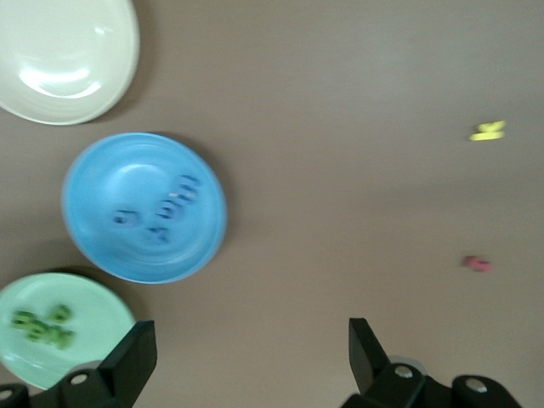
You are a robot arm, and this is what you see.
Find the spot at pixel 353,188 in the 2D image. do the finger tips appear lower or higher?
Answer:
lower
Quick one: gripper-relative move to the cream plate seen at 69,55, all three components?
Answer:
left 22.6 cm; up 20.8 cm; forward 24.5 cm
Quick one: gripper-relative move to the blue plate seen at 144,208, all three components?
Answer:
left 15.7 cm; up 2.4 cm; forward 27.6 cm
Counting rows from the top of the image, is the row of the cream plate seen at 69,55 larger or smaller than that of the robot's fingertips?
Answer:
smaller
